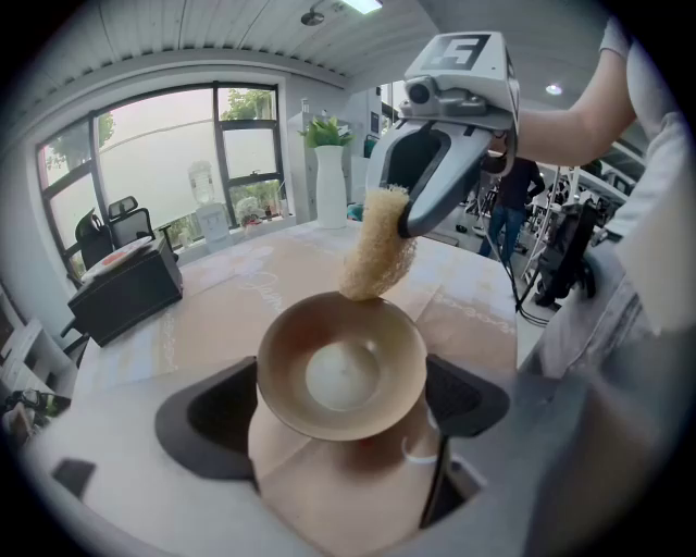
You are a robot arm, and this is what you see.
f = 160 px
From the camera's viewpoint, the farther of the surface at column 407, row 160 and the surface at column 309, row 205 is the surface at column 309, row 205.
Relative to the camera, the scrubber at column 376, row 245 sits at a depth of 106 millimetres.
As the crow flies, the scrubber at column 376, row 245 to the surface at column 421, row 244 is 316 millimetres.
The surface at column 309, row 205 and the surface at column 421, row 312 are 2280 millimetres apart.
